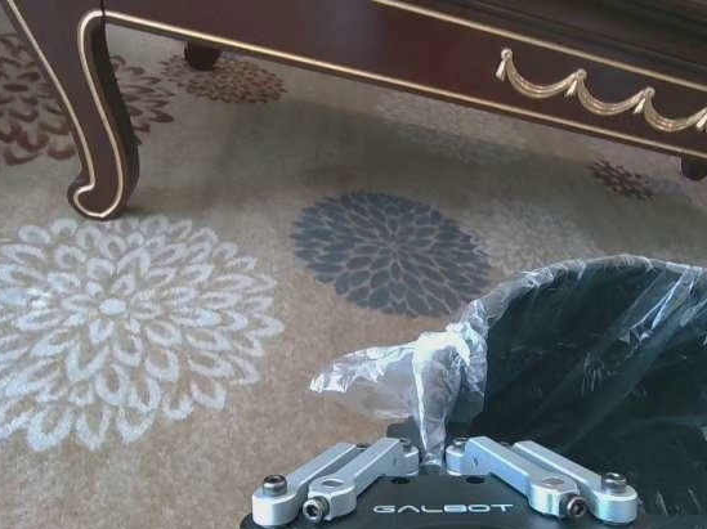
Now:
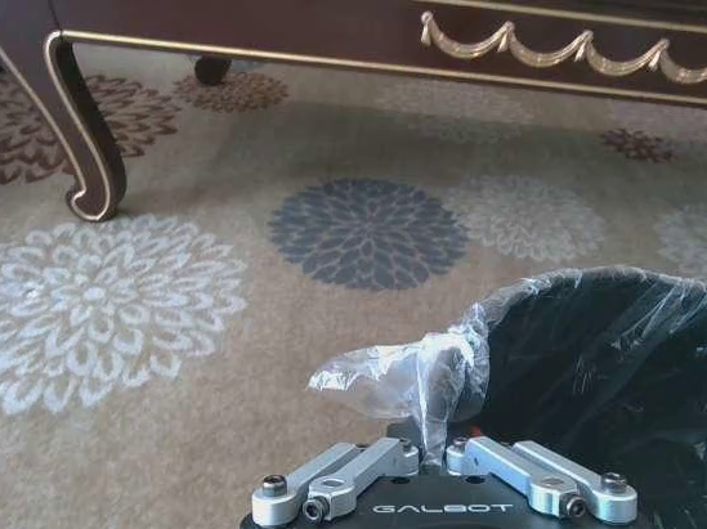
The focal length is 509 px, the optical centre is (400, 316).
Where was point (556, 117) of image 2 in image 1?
[547, 144]
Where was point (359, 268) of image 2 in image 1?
[392, 291]
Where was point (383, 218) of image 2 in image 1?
[405, 237]
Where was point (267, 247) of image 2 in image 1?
[294, 263]
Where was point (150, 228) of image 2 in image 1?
[163, 231]
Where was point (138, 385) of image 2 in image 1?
[182, 417]
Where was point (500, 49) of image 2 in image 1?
[568, 93]
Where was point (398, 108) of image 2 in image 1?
[399, 119]
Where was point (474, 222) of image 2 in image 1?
[492, 248]
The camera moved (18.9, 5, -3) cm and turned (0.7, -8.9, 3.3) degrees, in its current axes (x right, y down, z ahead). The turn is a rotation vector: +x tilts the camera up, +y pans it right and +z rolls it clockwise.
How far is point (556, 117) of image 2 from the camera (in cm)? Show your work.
In image 1: (547, 144)
Lens distortion: small
Corrected for the turn = (547, 144) rotated by (-0.7, 8.9, -3.3) degrees = (626, 130)
Parallax in x = 626 − 556 = 70 px
Pixels from centre = 626 − 400 = 226 px
Depth = (focal length × move right − pixels from centre × move ahead) ÷ parallax = (509 × 18.9 − 226 × (-3)) ÷ 70 = (9620.1 − (-678)) ÷ 70 = 10298.1 ÷ 70 = 147.1 cm
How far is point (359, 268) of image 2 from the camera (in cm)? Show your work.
In image 1: (392, 291)
Lens distortion: small
Corrected for the turn = (392, 291) rotated by (-0.7, 8.9, -3.3) degrees = (470, 295)
Parallax in x = 470 − 359 = 111 px
Pixels from centre = 470 − 400 = 70 px
Depth = (focal length × move right − pixels from centre × move ahead) ÷ parallax = (509 × 18.9 − 70 × (-3)) ÷ 111 = (9620.1 − (-210)) ÷ 111 = 9830.1 ÷ 111 = 88.6 cm
